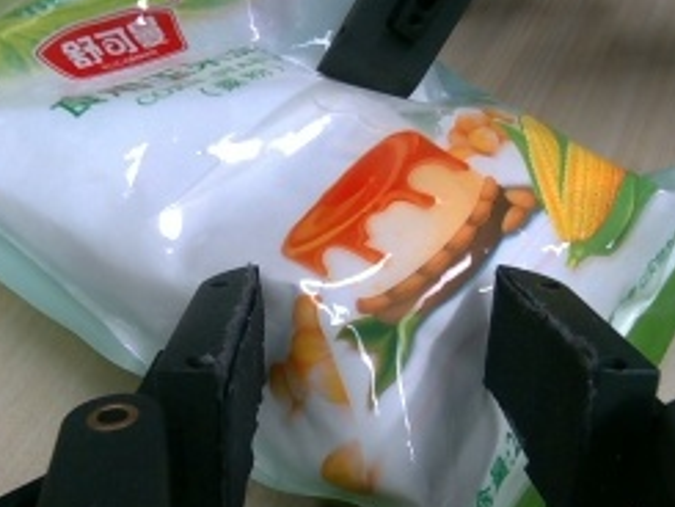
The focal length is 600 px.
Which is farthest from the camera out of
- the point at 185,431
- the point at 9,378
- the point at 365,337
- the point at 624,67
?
the point at 624,67

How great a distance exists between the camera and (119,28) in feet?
0.522

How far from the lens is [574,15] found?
0.232 meters

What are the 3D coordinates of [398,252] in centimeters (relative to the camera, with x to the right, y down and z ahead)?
(1.0, 0.0, 9.7)

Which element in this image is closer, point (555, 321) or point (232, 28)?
point (555, 321)

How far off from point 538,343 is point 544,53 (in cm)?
16.7

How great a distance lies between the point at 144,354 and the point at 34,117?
5.0 cm

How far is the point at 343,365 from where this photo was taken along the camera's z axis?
90 mm

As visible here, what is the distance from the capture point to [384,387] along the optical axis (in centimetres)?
9.0

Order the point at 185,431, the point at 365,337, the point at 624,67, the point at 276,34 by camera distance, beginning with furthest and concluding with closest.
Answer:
the point at 624,67
the point at 276,34
the point at 365,337
the point at 185,431

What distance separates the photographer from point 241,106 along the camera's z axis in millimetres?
120

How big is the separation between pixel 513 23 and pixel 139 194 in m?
0.173

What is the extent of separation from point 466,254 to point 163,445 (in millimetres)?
59

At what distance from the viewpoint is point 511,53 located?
0.703 ft

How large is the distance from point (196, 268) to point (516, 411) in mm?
54

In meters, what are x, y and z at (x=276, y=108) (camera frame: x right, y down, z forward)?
(-0.012, -0.029, 0.119)

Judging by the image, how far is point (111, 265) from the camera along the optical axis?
0.101 metres

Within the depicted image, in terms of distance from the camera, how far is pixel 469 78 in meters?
0.204

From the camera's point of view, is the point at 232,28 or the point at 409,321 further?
the point at 232,28

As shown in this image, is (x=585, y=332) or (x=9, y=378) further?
(x=9, y=378)

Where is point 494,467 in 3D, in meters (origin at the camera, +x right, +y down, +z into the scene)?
(0.025, 0.034, 0.093)

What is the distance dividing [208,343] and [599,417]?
0.152 ft

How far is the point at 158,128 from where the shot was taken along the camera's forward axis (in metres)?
0.112
